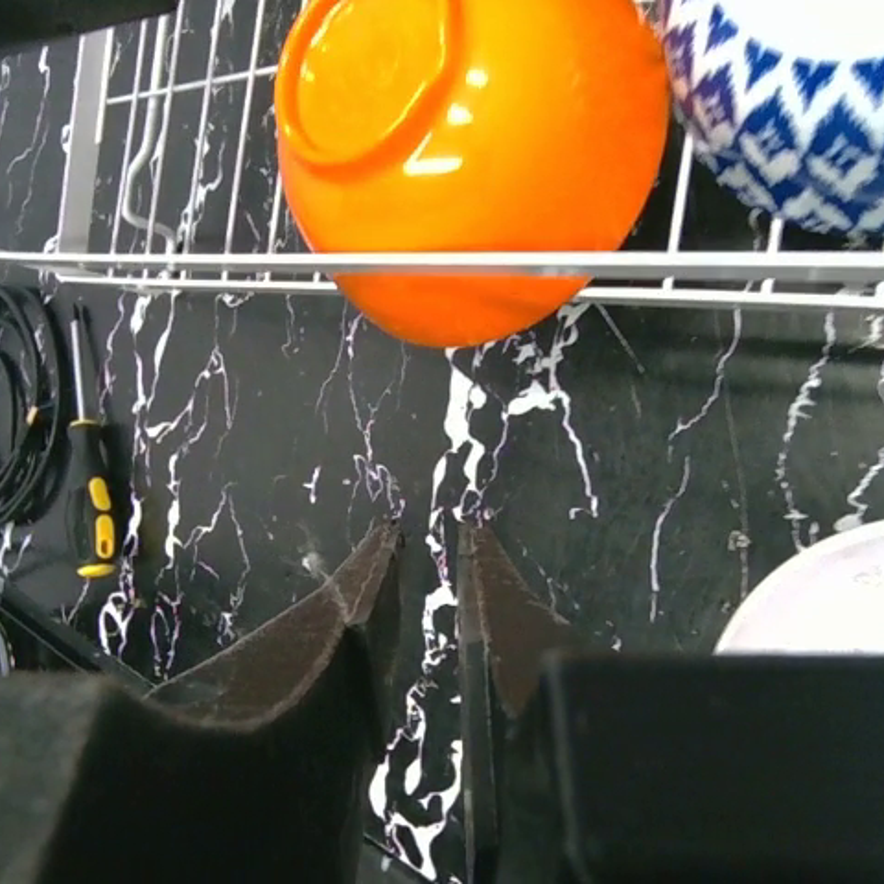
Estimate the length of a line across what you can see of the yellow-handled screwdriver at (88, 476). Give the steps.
Real size ≈ 14.9 cm
Edge pixels: (74, 318), (97, 576)
Size in the image = √((97 − 74)² + (576 − 318)²) = 259 px
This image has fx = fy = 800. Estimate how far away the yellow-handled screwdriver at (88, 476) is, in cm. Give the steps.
Distance from the camera = focal length × real size ÷ size in the image = 800 × 14.9 ÷ 259 = 46.0 cm
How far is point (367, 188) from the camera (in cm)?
19.6
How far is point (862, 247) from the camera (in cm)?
22.6
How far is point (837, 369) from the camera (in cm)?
22.9
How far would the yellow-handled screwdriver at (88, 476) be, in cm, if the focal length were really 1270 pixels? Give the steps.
Distance from the camera = focal length × real size ÷ size in the image = 1270 × 14.9 ÷ 259 = 73.1 cm
